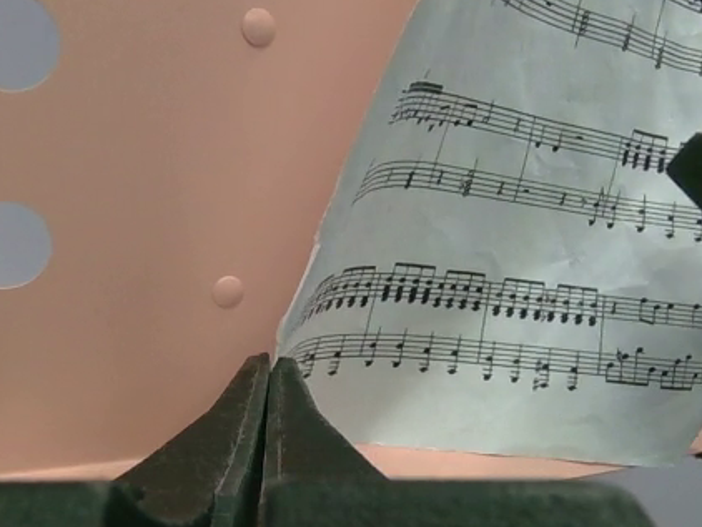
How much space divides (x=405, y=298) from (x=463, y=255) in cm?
2.3

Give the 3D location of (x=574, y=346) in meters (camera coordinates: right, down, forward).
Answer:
(0.072, 0.027, 0.216)

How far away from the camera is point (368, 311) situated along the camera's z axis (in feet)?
0.582

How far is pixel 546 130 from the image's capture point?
0.199m

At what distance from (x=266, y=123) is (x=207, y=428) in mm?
77

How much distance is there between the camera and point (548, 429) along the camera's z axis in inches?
8.49

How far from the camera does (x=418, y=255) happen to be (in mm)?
183

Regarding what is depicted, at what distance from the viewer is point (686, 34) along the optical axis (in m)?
0.216

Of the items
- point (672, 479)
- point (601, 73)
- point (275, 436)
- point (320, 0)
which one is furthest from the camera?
point (672, 479)

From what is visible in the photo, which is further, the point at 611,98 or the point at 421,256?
the point at 611,98

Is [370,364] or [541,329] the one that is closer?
[370,364]

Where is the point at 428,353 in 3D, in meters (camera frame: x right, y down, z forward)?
(0.022, 0.027, 0.193)

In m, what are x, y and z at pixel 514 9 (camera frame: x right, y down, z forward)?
(0.045, -0.069, 0.184)

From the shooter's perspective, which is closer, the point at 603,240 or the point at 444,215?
the point at 444,215

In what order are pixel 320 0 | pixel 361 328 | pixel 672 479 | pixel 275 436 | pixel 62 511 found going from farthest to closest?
pixel 672 479 > pixel 361 328 > pixel 320 0 > pixel 275 436 > pixel 62 511

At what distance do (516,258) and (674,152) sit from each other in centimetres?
6.7

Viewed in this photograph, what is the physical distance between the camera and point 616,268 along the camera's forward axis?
0.717 ft

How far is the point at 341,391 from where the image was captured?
175 mm

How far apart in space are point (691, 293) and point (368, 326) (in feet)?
0.386

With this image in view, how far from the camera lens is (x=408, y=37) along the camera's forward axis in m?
0.167

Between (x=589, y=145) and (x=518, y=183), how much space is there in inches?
1.14

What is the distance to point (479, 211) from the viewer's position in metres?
0.192

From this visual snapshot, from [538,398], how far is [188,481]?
0.159 m
